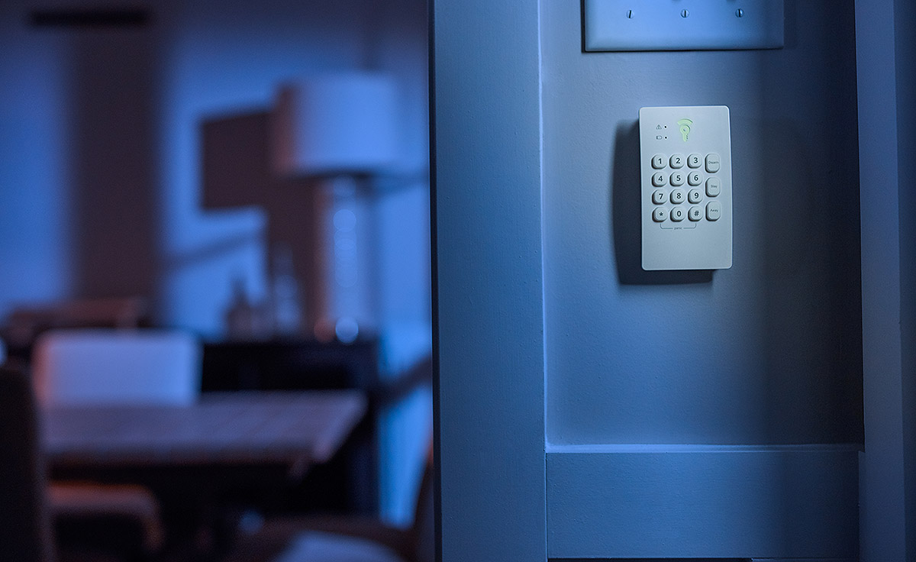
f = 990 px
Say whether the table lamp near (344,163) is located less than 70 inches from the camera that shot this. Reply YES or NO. NO
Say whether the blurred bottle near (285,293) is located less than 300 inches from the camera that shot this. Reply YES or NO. YES
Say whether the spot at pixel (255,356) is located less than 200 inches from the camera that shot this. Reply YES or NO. YES
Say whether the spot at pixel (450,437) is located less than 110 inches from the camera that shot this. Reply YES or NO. YES
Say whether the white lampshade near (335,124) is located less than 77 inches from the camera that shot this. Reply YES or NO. NO
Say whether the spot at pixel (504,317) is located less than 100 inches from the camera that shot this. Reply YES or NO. YES
